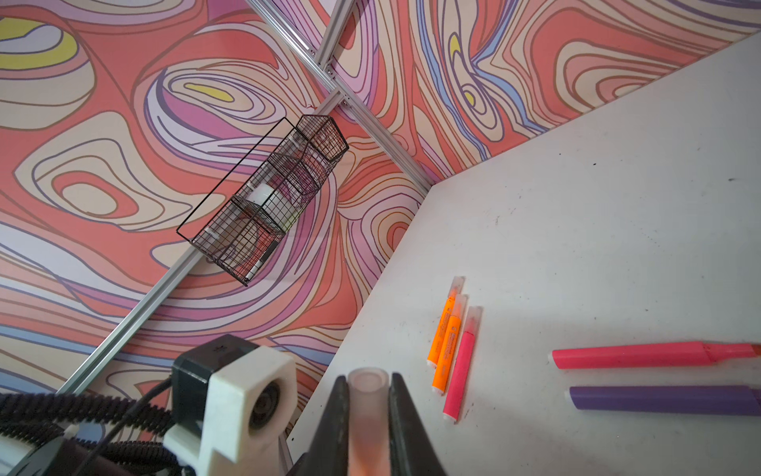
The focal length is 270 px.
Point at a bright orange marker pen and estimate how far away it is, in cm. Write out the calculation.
Position in the image: (461, 301)
Edge pixels: (437, 393), (461, 294)
Size in the image = √((461 − 437)² + (393 − 294)²) = 102 px
Physical size ≈ 13.4 cm
Depth = focal length × physical size / size in the image = 270 × 13.4 / 102 = 35.5 cm
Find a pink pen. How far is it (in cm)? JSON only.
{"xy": [453, 404], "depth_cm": 29.4}
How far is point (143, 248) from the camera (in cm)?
54.2
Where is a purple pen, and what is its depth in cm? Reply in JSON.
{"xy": [643, 402], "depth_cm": 18.6}
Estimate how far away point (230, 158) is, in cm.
63.1
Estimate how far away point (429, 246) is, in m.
0.59
